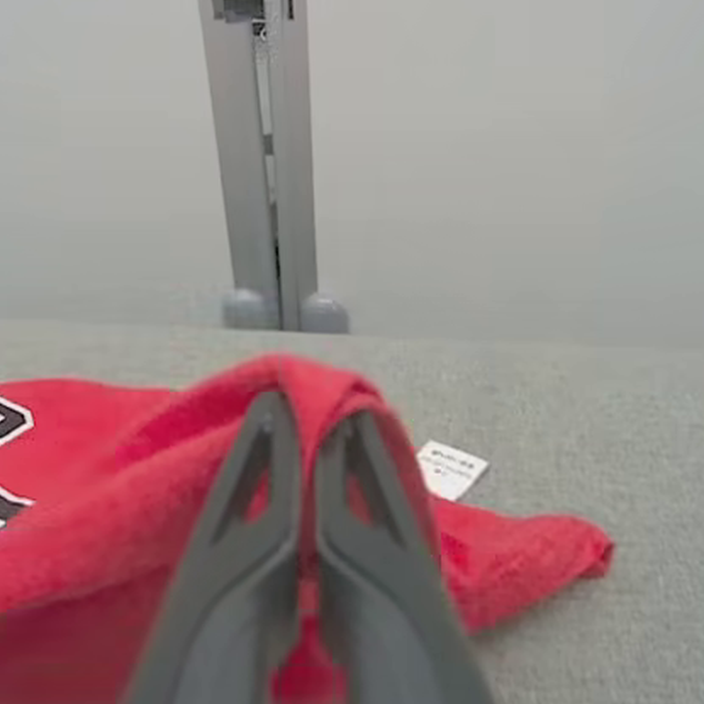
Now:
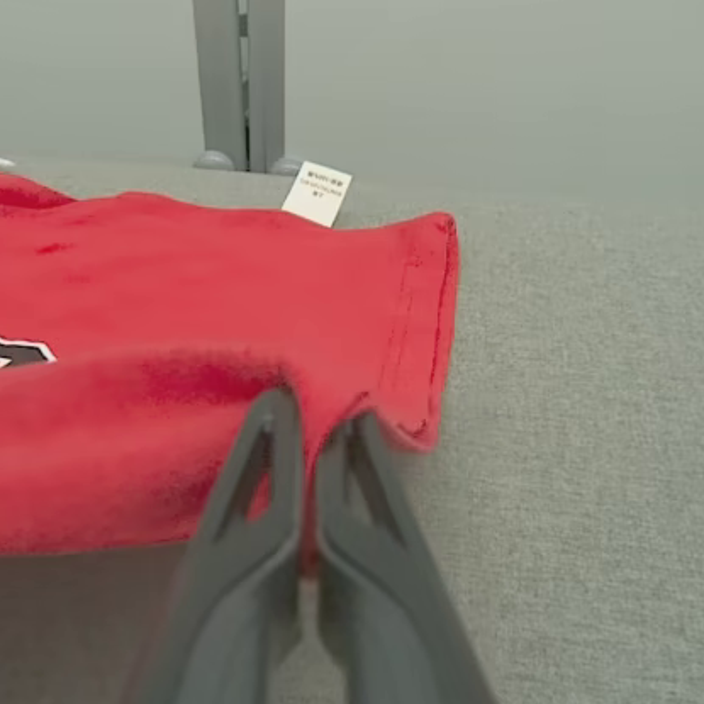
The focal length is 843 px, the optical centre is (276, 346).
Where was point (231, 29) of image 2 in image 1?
[256, 150]
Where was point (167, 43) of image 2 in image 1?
[192, 182]
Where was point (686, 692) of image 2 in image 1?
out of view
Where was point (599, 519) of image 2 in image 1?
out of view
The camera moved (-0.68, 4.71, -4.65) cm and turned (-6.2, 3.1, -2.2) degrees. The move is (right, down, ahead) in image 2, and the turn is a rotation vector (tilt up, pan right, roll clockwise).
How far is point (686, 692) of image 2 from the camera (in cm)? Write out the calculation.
Same point in image 1: out of view, so can't triangulate
Depth by eye ≈ 22.1 cm
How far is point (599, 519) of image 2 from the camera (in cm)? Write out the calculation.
Same point in image 1: out of view, so can't triangulate
Depth by eye ≈ 26.4 cm
